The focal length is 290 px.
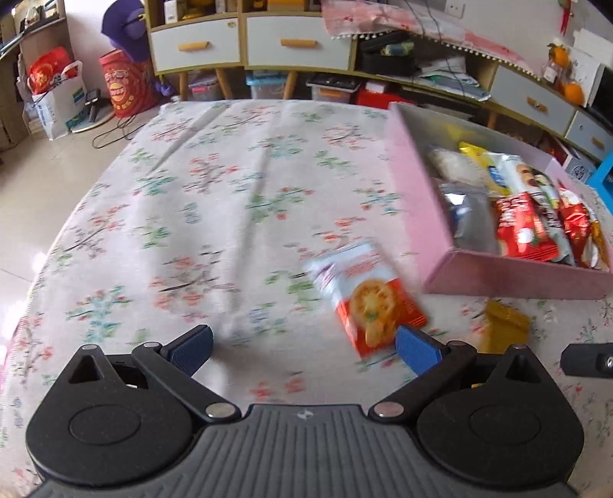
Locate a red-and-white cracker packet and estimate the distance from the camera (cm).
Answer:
(364, 290), 13.1 cm

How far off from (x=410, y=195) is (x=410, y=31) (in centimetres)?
72.4

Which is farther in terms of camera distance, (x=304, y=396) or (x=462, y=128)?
(x=462, y=128)

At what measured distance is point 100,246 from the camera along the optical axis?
152mm

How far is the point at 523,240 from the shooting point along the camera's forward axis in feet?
0.39

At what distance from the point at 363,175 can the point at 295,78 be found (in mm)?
728

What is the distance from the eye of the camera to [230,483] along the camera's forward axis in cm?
3.7

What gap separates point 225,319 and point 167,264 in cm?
4.9

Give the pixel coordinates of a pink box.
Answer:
(413, 199)

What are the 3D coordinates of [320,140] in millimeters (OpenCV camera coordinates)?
(14, -101, 222)

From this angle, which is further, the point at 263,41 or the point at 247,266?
the point at 263,41

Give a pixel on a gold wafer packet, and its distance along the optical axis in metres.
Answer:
(504,326), 0.121 metres

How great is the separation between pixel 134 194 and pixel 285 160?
0.12 m

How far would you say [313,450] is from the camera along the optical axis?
0.05 metres

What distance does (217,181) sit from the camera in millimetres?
187

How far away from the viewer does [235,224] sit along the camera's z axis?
0.539 feet

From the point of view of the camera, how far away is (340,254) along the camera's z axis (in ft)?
0.50

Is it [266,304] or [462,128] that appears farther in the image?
[462,128]

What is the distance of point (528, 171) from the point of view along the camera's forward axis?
0.512ft

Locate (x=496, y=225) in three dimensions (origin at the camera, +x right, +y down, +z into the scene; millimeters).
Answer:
(107, -20, 132)
